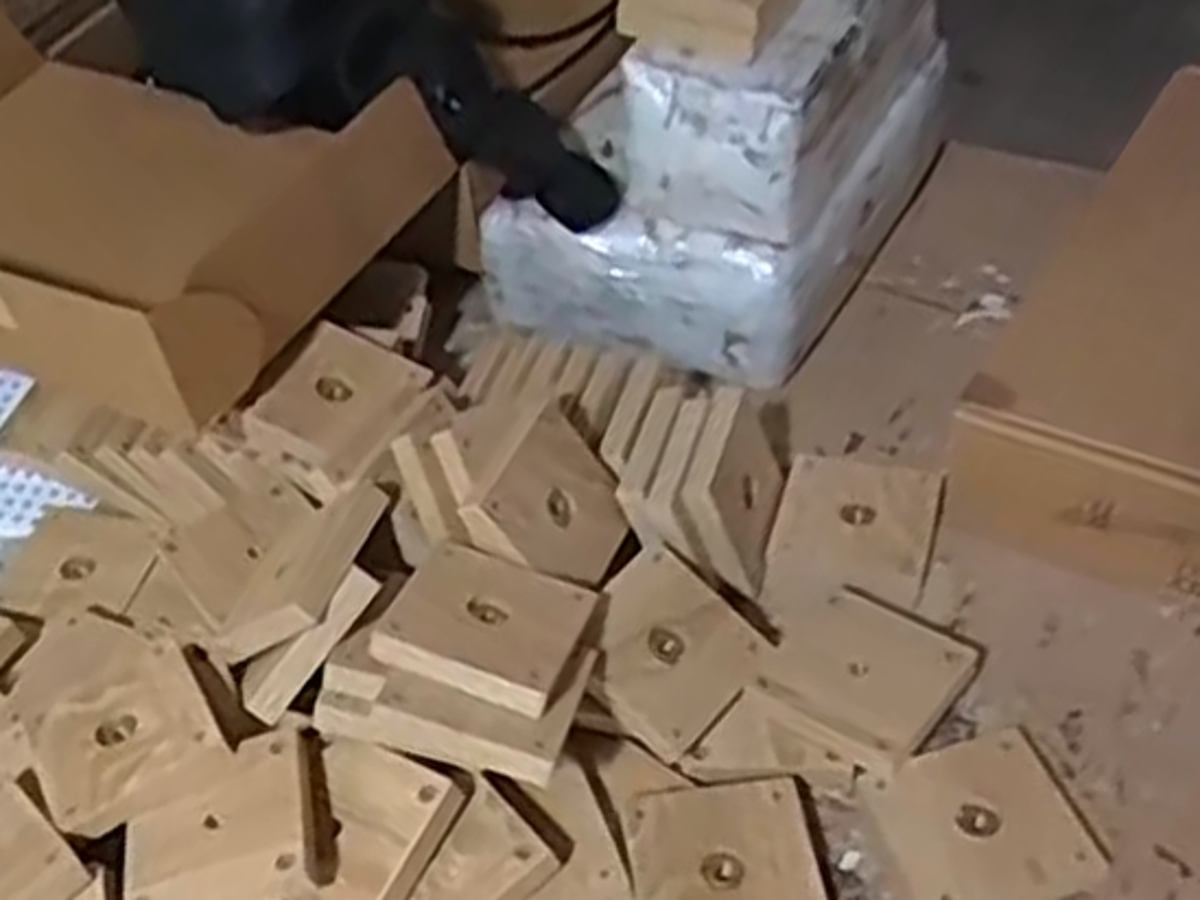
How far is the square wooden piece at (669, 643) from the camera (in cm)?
69.2
